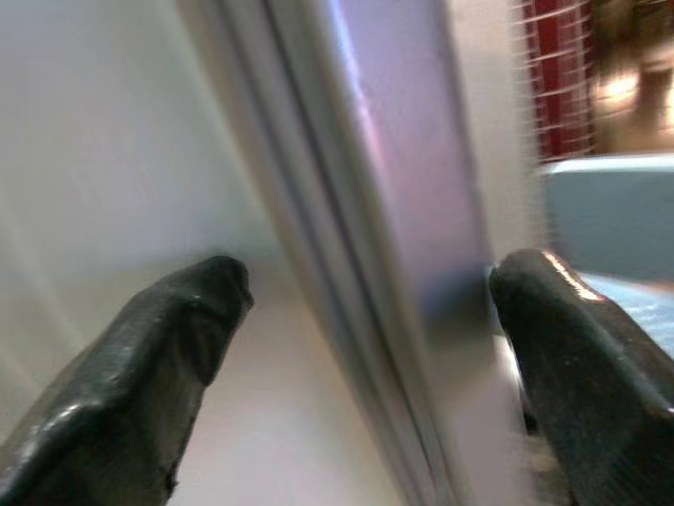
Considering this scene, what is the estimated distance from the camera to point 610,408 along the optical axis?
0.061m

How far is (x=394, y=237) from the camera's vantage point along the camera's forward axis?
0.273ft

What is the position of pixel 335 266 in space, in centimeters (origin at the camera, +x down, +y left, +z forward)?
(0.4, 0.0, 8.8)

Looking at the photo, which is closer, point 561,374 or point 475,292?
point 561,374

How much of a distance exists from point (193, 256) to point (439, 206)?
5.5 centimetres

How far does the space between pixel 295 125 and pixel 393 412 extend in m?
0.073

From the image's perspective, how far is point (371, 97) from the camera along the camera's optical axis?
0.074m

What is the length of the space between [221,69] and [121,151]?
0.031m

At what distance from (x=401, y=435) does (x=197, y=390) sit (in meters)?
0.058

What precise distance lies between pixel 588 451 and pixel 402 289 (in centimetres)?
4.1

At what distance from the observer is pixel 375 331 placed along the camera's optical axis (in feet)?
0.305

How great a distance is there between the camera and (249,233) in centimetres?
9.1

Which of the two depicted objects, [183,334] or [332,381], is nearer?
[183,334]

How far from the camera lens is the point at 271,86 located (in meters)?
0.074

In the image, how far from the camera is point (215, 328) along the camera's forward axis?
0.080 meters

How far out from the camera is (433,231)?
8.6 centimetres

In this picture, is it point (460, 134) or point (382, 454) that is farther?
point (382, 454)

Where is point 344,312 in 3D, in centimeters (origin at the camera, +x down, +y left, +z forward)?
(1.4, -0.2, 9.2)

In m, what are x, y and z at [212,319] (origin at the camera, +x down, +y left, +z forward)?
(0.013, 0.023, 0.079)

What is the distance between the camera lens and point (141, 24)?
0.074m
